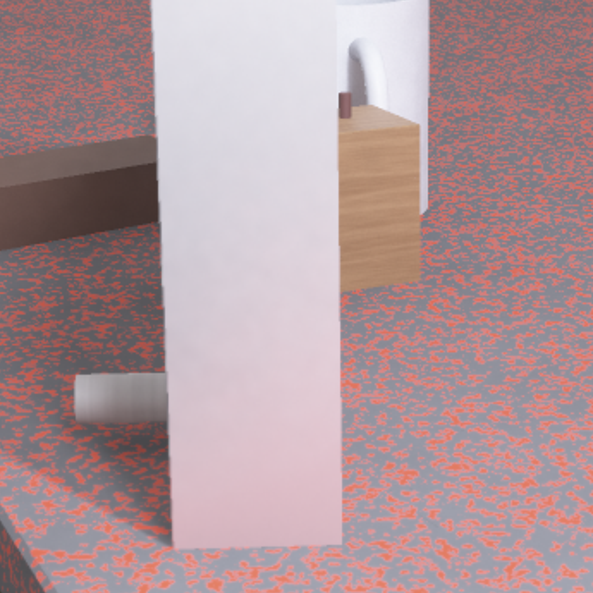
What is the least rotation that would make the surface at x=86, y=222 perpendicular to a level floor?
0 deg

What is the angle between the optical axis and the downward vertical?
73 deg

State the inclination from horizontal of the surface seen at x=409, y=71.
90 deg

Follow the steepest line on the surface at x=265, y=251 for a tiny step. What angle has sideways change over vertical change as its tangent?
0 deg

